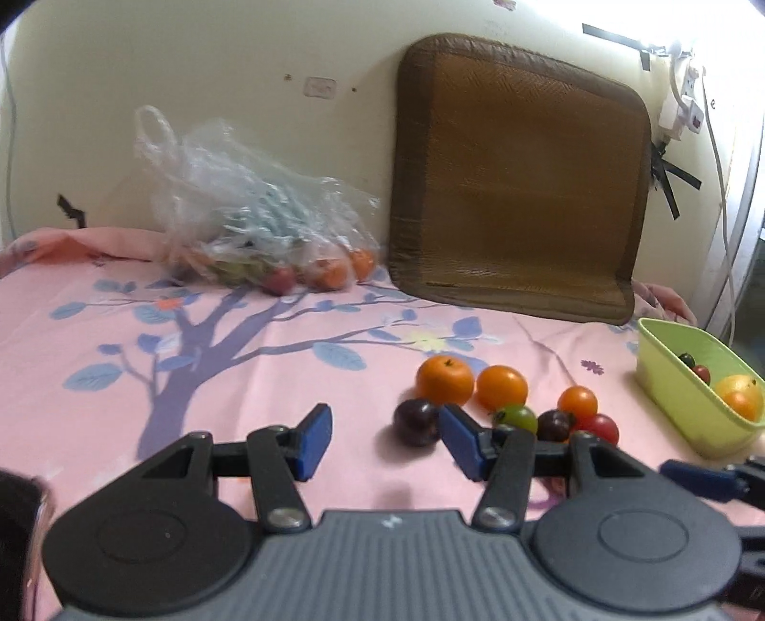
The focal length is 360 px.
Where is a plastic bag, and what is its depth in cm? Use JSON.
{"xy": [240, 219], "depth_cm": 29.4}
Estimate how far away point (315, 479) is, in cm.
15.9
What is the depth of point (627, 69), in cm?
32.4
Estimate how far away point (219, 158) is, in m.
0.31
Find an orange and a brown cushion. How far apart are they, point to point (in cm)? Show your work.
Orange: pixel (444, 378), depth ≈ 20.8 cm
Brown cushion: pixel (521, 169), depth ≈ 38.4 cm
Offset in the image plane ≈ 25.8 cm
Depth offset = 38.4 - 20.8 = 17.6 cm
Straight-line distance = sqrt(offset in the image plane^2 + depth offset^2) = sqrt(25.8^2 + 17.6^2) = 31.2 cm
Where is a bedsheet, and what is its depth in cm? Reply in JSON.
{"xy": [118, 361], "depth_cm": 19.5}
